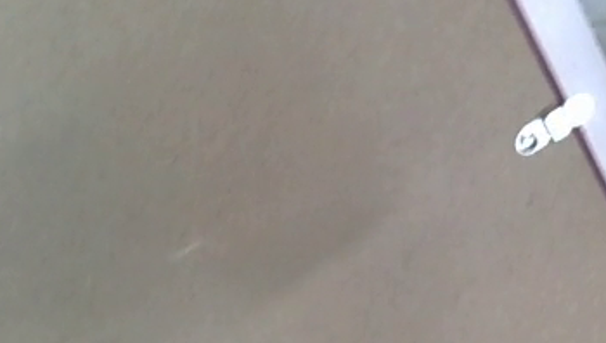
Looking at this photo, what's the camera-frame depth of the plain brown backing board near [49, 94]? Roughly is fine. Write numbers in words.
eight inches
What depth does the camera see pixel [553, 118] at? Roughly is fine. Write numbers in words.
nine inches
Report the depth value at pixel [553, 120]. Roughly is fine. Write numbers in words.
nine inches
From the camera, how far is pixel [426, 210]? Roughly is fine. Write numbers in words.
nine inches
